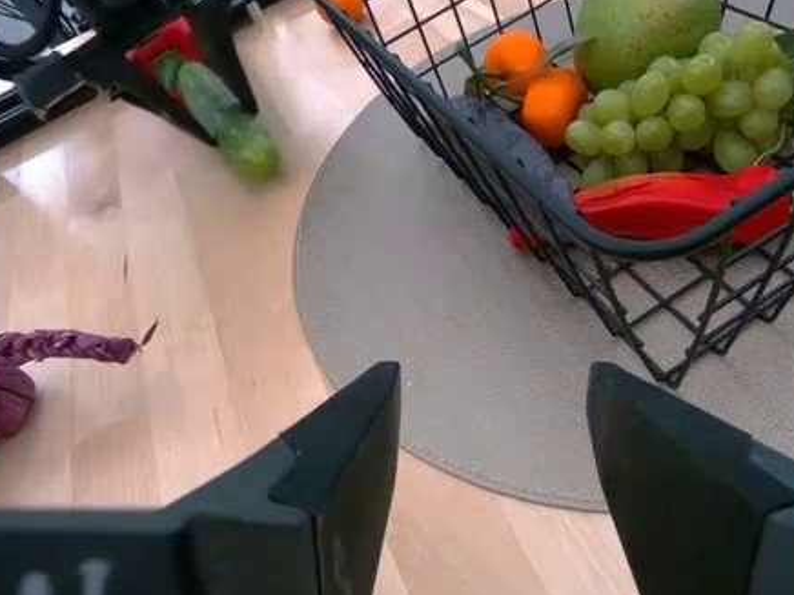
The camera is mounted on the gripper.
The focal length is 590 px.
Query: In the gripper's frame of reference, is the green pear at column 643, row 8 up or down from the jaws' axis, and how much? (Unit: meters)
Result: Up by 0.087 m
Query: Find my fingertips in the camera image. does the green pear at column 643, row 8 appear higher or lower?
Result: Higher
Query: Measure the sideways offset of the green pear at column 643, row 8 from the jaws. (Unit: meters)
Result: Right by 0.093 m
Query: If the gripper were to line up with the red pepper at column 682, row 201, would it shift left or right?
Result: Right
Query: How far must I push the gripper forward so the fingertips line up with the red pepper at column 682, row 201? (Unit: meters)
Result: 0.165 m
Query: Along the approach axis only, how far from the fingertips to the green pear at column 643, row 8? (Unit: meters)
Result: 0.236 m
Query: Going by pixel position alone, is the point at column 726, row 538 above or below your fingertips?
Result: Below
